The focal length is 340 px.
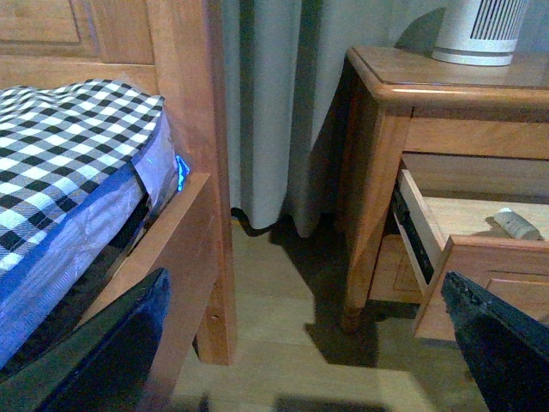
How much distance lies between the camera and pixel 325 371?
0.63 meters

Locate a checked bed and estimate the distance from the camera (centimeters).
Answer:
(69, 146), 25.7 centimeters

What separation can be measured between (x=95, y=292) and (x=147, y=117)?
171mm

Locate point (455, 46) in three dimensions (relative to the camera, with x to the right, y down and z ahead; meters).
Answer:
(0.302, -0.272, 0.563)

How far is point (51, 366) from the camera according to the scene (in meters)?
0.06

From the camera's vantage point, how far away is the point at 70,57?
36.3cm

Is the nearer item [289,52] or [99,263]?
[99,263]

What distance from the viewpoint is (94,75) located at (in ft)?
1.21

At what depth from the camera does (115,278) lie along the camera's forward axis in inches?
10.15

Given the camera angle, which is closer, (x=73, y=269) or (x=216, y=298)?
(x=73, y=269)

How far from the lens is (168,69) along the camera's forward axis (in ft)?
1.17

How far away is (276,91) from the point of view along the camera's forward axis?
748 millimetres

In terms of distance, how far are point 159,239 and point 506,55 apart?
0.61 meters

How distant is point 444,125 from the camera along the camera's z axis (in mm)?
451

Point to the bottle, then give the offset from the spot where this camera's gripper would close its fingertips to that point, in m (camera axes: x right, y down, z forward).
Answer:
(516, 223), offset (0.295, -0.006, 0.324)

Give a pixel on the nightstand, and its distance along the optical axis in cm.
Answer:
[383,146], 47.2 cm

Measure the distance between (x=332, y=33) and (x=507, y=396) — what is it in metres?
0.72

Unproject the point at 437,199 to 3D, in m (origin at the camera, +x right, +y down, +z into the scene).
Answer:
(0.241, -0.017, 0.501)

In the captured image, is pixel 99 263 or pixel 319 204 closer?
pixel 99 263

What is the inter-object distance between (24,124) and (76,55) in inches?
5.31
